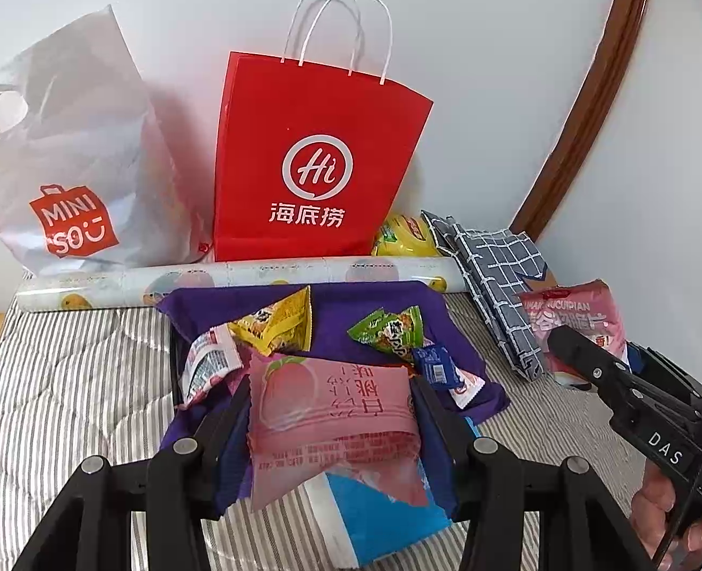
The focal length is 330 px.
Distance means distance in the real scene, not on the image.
distance from point 347,76 to point 501,214 is roughly 54.6cm
Point 300,423 appears at a camera distance of 9.0cm.
Of point 347,76 and point 330,369, the one sitting further away is point 347,76.
The Euclidean distance from point 126,62 to point 300,423 measures 33.7cm.
distance from point 525,260 to point 330,369 is roughly 62.1cm
Point 115,144 appears at a camera distance of 22.2cm.
